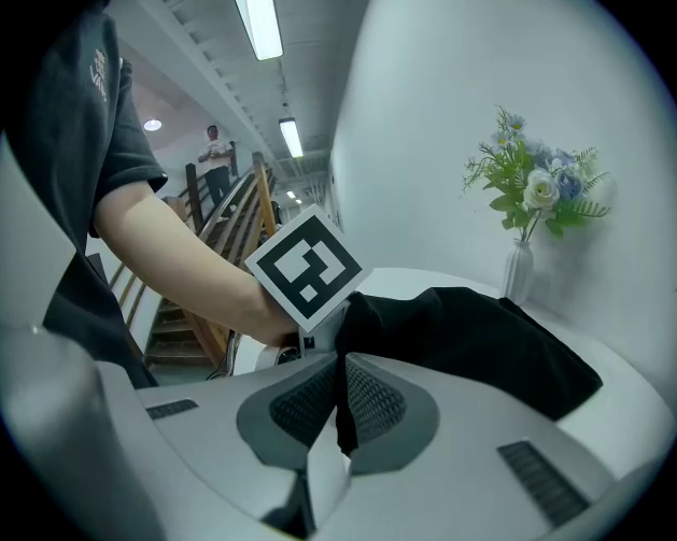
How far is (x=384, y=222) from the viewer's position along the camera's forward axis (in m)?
1.026

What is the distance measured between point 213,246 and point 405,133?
159.5 centimetres

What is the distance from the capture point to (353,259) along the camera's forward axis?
0.110m

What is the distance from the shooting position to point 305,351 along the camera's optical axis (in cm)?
10.7

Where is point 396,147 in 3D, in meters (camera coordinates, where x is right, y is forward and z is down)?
(0.277, 0.652, -0.594)

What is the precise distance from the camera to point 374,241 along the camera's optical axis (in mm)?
1365

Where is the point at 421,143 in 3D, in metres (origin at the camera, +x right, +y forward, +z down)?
(0.304, 0.474, -0.473)

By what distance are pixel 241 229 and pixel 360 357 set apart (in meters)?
2.166

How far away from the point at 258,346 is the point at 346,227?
8.883 feet

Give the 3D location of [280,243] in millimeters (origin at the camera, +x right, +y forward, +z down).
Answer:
(-38, 103, -18)

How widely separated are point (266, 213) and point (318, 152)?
1.781 m

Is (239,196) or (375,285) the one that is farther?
(239,196)

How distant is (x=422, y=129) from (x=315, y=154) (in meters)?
3.462

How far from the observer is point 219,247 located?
126.2 cm

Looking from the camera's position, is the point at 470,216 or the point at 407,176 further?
the point at 407,176

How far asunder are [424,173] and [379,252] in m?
0.783

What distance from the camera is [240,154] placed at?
2.300 metres

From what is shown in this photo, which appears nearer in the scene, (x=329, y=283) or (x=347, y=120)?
(x=329, y=283)

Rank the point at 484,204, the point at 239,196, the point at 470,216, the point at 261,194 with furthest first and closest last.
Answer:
the point at 261,194, the point at 239,196, the point at 470,216, the point at 484,204

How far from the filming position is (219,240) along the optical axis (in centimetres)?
131.7

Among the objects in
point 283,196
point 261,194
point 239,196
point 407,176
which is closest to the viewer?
point 407,176

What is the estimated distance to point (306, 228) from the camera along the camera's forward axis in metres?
0.106

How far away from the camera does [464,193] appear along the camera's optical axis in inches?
14.26
